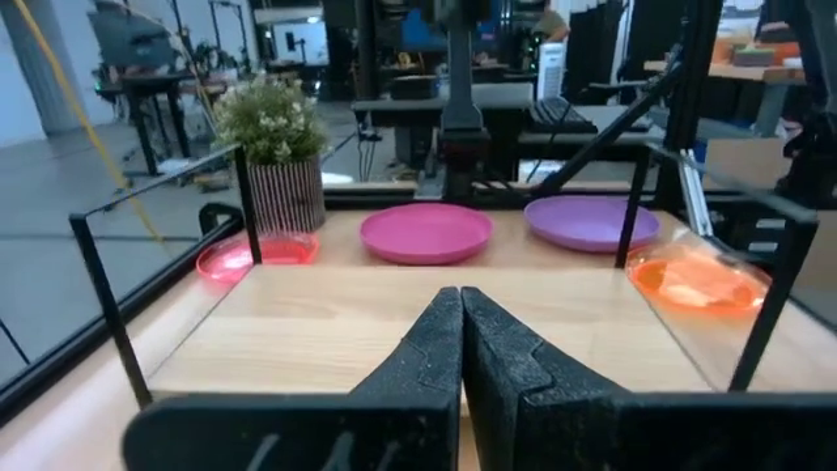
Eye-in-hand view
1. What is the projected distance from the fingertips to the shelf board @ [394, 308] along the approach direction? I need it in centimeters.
Approximately 24.7 cm.
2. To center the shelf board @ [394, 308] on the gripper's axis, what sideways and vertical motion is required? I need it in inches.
Left: 1.4 in; down: 5.3 in.
